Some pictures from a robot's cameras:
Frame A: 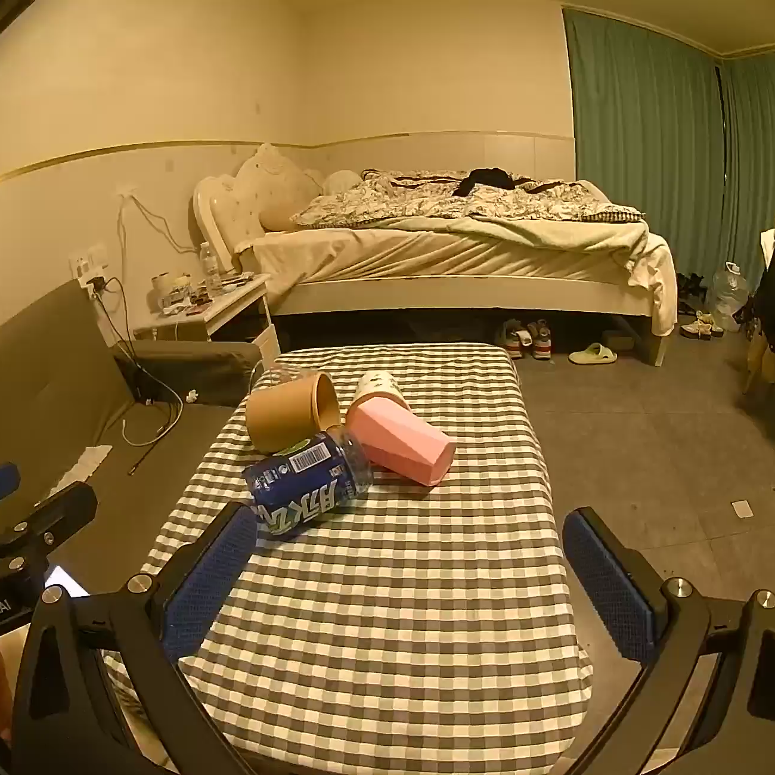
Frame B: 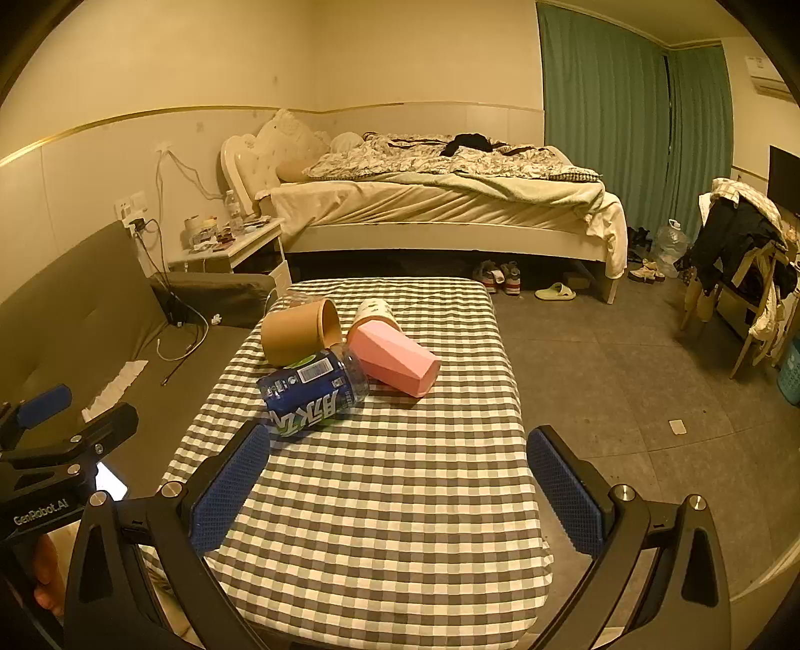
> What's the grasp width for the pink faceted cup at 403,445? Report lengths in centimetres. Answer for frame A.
about 5.9 centimetres
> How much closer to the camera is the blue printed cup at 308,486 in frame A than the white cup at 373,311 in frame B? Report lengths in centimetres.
9.6 centimetres
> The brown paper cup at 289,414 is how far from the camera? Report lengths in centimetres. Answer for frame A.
about 36.0 centimetres
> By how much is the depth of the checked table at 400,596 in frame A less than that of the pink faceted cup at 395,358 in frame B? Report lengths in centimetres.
7.2 centimetres
